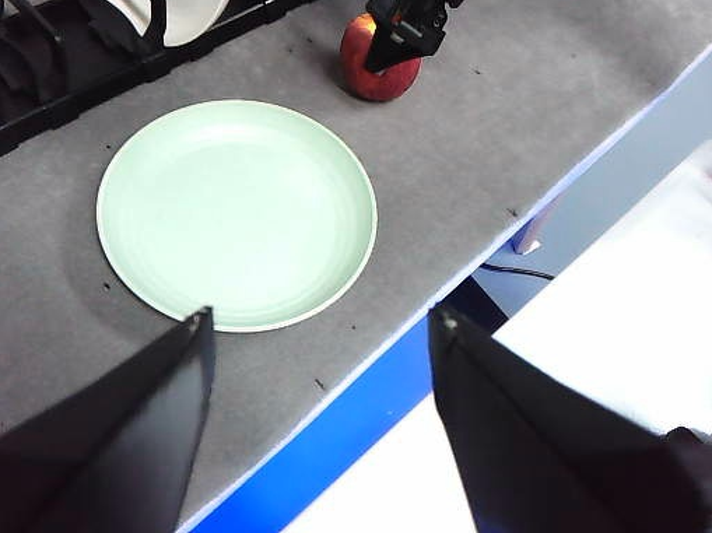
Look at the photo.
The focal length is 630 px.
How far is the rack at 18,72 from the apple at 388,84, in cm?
Straight line: 30.2 cm.

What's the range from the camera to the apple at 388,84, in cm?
Depth: 55.2 cm.

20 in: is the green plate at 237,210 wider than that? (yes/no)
No.

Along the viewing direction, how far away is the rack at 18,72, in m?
It's roughly 0.508 m from the lens.

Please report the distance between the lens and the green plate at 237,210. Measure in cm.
47.7 cm or so.

